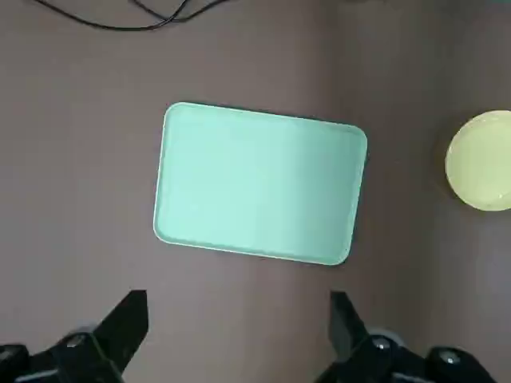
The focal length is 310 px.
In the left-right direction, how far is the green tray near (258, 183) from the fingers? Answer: right by 0.3 cm
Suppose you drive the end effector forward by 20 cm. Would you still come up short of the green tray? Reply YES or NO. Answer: YES
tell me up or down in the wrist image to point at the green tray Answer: up
